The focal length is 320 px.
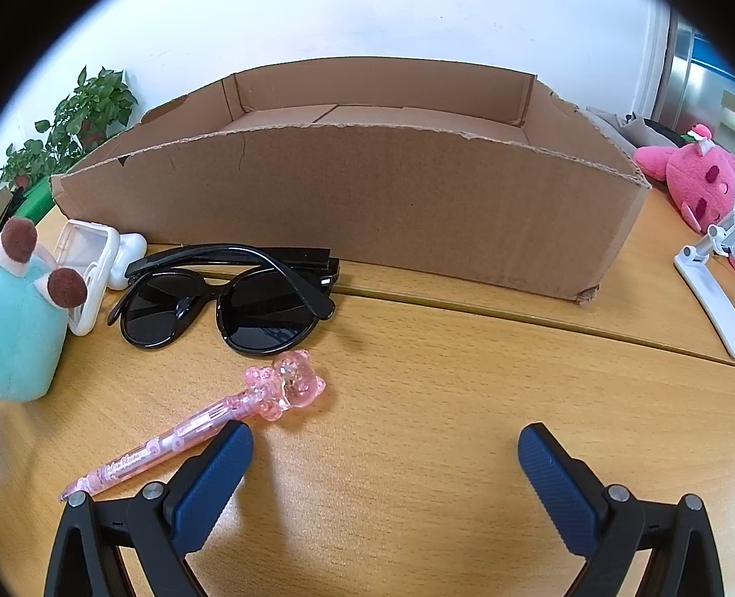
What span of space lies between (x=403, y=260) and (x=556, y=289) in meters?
0.080

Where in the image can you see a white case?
(87, 269)

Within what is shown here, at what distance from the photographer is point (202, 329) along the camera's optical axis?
147 millimetres

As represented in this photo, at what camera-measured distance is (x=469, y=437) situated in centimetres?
10.6

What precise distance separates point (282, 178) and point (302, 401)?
94mm

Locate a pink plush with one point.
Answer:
(700, 181)

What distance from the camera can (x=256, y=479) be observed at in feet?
0.328

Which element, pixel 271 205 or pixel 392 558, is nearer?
pixel 392 558

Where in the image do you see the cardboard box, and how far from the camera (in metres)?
(351,192), 0.128 metres

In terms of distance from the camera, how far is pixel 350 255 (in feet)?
0.531

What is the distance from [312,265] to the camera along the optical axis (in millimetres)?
145

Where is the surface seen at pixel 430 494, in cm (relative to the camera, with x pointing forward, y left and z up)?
(9.4, -2.2, -6.8)

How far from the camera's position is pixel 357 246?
0.155 metres

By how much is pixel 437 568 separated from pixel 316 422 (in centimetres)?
7.2

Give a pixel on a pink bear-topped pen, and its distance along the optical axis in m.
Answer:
(213, 422), 0.105 m

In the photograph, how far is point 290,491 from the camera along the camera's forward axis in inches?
3.82

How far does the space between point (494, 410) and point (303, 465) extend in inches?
3.04

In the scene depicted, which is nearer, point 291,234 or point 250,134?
point 250,134

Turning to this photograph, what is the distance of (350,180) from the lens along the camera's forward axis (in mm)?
123

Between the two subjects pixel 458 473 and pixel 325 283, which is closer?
pixel 458 473

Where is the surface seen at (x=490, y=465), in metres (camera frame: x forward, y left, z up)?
(0.098, -0.045, -0.061)

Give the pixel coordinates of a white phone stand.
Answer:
(715, 304)
